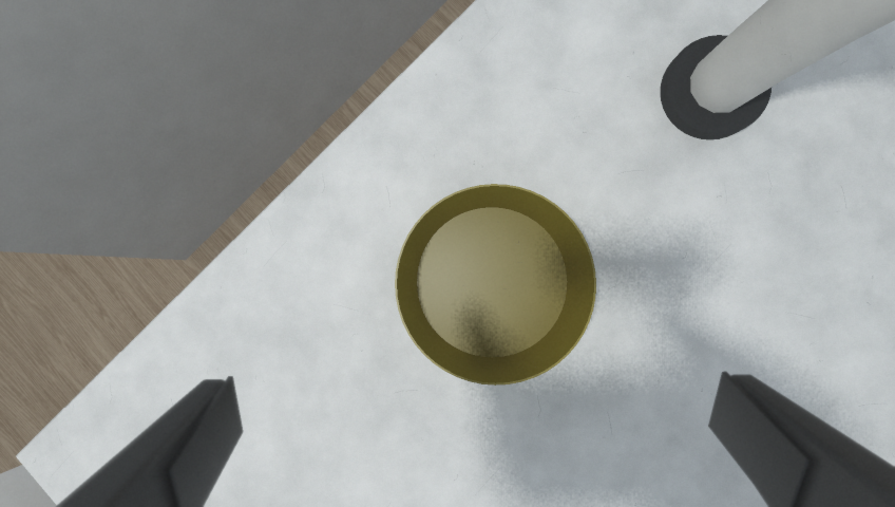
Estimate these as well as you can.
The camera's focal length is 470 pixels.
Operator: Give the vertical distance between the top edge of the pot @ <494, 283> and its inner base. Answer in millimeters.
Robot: 79
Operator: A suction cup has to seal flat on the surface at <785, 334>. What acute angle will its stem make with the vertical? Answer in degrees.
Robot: 0
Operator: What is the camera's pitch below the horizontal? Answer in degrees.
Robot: 86
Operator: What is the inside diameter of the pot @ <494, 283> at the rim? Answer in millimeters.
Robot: 149
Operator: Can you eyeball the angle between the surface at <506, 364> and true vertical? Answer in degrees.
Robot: 4
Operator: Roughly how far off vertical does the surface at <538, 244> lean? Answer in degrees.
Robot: 90
